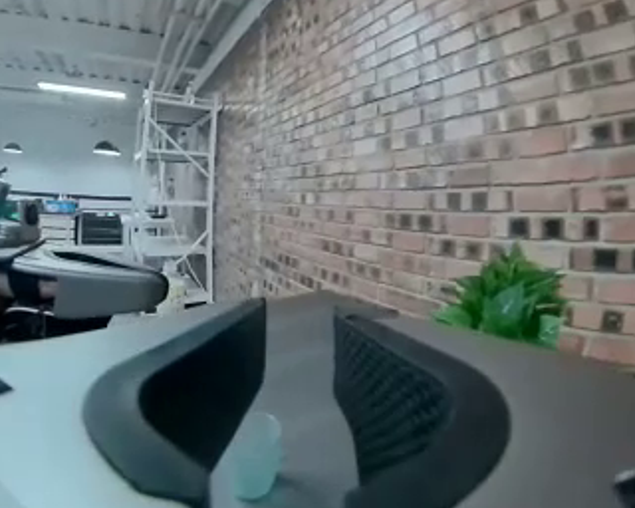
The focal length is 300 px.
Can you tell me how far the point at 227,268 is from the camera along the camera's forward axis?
219.7 cm

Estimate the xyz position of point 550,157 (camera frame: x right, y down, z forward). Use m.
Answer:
(0.491, -0.165, 0.520)

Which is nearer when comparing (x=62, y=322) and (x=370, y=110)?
(x=62, y=322)

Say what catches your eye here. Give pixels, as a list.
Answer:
- cup (254, 453)

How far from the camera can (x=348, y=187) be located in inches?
41.30

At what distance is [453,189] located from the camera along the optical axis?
2.380ft

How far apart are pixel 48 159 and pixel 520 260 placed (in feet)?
16.858

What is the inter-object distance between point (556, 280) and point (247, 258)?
5.476 ft

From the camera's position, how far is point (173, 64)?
252.6 centimetres

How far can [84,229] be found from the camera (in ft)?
13.081

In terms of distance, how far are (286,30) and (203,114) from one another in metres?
1.406

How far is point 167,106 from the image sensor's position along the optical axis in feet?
6.781

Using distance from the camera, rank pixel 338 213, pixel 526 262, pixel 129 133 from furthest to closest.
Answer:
pixel 129 133
pixel 338 213
pixel 526 262

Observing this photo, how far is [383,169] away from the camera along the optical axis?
903 mm

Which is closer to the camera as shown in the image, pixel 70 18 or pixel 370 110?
pixel 370 110

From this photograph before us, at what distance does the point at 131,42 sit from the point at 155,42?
0.911 ft

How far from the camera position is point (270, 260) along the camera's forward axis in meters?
1.602

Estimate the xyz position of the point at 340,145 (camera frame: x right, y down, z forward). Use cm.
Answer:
(8.8, -39.3, 105.0)
